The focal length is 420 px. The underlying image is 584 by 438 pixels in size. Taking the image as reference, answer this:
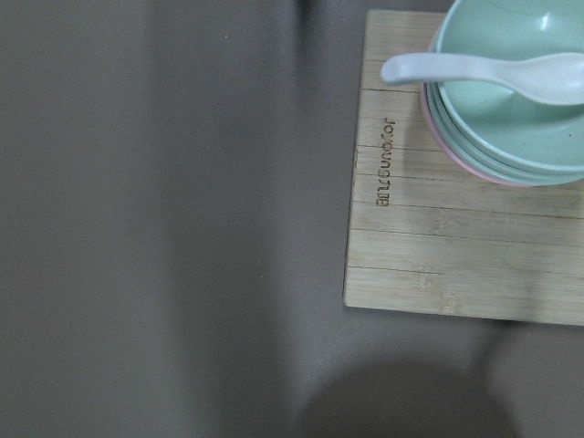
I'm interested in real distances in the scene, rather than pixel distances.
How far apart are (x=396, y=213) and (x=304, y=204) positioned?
0.248 feet

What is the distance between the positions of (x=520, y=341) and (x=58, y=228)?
0.406 metres

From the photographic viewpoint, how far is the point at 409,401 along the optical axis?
35.9cm

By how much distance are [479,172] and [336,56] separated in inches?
5.99

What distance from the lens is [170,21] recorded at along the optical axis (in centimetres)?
35.4

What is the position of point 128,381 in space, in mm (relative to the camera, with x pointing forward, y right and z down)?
(373, -146, 146)

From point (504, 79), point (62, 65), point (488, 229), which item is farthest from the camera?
point (62, 65)

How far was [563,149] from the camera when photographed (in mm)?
263

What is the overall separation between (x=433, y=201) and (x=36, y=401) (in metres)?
0.391

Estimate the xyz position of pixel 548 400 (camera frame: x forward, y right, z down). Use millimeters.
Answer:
(352, 214, 153)

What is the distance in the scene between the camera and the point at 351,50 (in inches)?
13.63

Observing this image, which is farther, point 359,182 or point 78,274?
point 78,274

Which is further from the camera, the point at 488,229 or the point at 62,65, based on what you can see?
the point at 62,65

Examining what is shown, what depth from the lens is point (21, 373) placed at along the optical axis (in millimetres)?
379

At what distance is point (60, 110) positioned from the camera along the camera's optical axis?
14.31 inches

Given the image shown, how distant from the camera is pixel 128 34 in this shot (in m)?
0.356

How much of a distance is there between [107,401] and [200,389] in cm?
8.6

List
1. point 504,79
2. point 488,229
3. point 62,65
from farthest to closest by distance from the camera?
point 62,65 > point 488,229 > point 504,79

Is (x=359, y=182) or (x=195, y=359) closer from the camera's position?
(x=359, y=182)

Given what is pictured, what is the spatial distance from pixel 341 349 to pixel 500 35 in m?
0.264

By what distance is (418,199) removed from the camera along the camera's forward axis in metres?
0.339

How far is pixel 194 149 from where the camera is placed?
35.8cm

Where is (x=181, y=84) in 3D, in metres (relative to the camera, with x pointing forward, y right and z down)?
(0.356, -0.094, -0.112)
